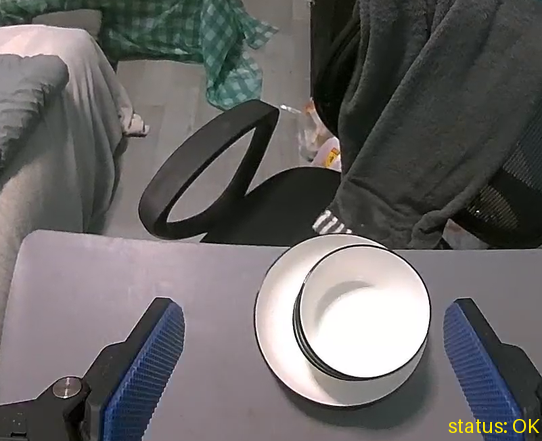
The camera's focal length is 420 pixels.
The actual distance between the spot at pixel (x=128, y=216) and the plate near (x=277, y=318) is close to 96.9 centimeters.
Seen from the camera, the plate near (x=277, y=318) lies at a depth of 37.9 centimeters.
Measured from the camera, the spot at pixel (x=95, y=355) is 40.2 centimeters away.
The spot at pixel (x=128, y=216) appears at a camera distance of 123.3 centimeters.
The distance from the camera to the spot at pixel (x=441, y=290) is 45.4 centimeters.
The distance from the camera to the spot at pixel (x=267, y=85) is 149.2 centimeters.
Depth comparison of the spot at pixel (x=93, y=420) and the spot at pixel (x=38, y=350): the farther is the spot at pixel (x=38, y=350).
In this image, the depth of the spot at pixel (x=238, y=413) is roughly 38.8 centimeters.
